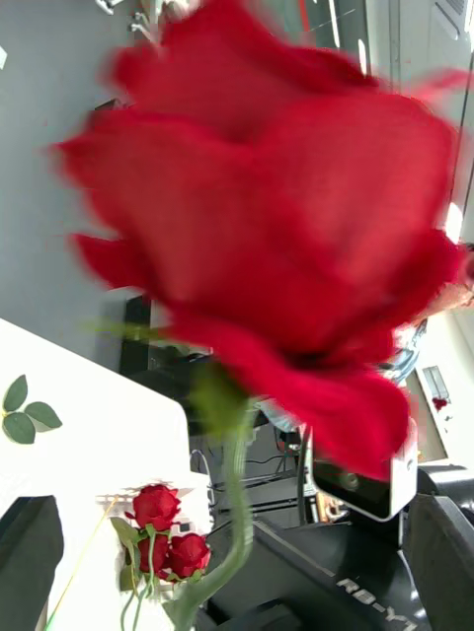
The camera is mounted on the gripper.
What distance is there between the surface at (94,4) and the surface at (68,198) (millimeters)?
2139 millimeters
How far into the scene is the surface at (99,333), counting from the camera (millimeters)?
2012 millimeters
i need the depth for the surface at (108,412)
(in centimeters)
69.2 centimeters
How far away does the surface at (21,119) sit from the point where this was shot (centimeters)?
187.2 centimeters
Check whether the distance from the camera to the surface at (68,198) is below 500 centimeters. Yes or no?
yes
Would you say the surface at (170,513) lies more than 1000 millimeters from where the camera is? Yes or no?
no
